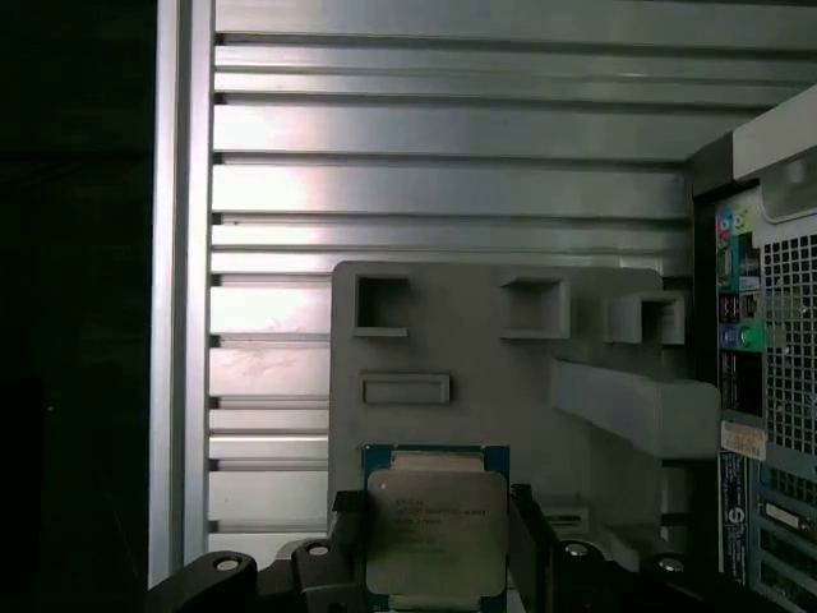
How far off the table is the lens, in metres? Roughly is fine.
0.33
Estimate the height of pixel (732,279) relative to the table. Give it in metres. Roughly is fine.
0.03
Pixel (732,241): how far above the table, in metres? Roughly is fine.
0.03
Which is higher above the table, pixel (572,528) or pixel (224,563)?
pixel (224,563)
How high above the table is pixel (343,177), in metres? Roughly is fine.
0.00
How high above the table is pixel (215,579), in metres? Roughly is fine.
0.23
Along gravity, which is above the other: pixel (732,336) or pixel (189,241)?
pixel (732,336)
